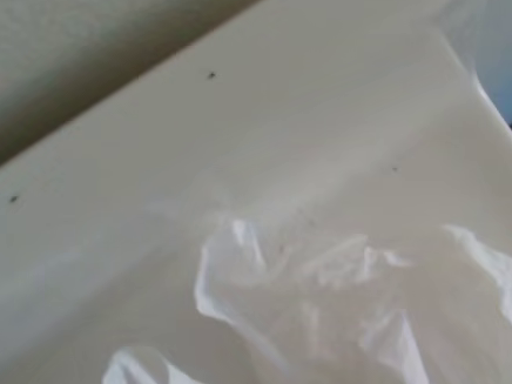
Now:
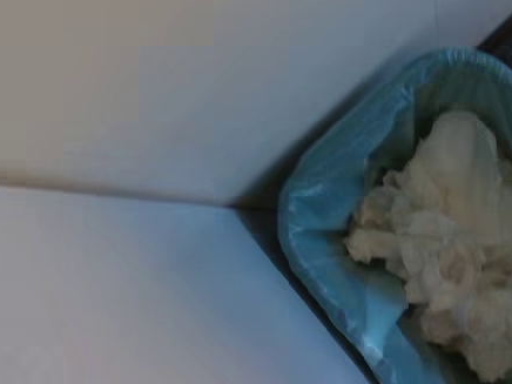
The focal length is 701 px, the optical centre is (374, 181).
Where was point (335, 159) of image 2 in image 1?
hidden
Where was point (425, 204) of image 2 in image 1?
out of view
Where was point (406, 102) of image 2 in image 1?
out of view
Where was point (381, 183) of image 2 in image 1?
hidden
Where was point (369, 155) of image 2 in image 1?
out of view
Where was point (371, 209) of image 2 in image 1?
hidden
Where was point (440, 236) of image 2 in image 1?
out of view
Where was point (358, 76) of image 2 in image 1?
out of view
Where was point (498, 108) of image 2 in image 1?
out of view
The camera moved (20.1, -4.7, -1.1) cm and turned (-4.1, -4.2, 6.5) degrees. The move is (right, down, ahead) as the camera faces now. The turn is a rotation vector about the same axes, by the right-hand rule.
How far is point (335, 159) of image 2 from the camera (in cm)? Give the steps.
In image 1: hidden, so can't triangulate
Depth ≈ 65.2 cm
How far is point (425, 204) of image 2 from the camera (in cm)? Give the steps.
In image 1: out of view, so can't triangulate
Depth ≈ 81.2 cm
